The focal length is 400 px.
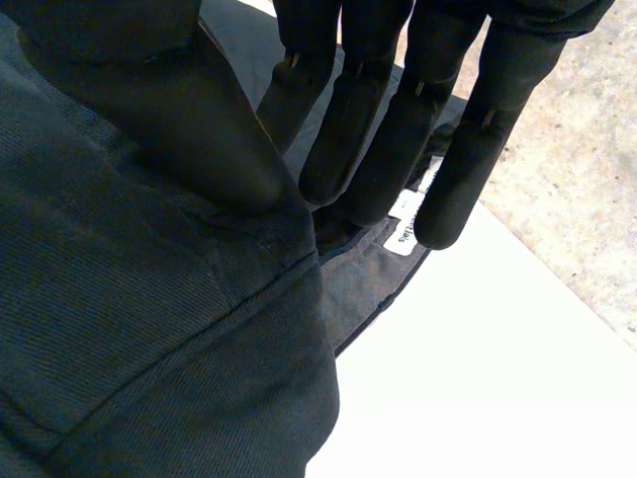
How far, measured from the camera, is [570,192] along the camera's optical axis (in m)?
0.528

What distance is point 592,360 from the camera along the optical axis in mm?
402

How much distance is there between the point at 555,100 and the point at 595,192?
130 millimetres

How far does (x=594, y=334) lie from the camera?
47.0 centimetres

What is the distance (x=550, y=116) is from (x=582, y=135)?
46 mm

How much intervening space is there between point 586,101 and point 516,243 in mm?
197

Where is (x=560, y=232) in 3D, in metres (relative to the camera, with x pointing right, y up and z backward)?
(0.332, 0.009, -0.544)

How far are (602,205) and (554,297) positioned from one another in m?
0.144

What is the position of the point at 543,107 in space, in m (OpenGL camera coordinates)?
(0.299, 0.174, -0.525)

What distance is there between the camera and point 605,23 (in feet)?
1.554

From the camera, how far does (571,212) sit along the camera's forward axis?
53.2cm

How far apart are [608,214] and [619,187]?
35mm

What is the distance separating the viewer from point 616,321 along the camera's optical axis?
1.740 feet

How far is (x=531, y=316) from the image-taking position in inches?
15.00

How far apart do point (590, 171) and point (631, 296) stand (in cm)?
17.0

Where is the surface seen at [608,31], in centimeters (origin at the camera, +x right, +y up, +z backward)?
(34.7, 24.8, -47.4)

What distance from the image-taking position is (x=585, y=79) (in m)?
0.494

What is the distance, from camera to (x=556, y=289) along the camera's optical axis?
0.509m
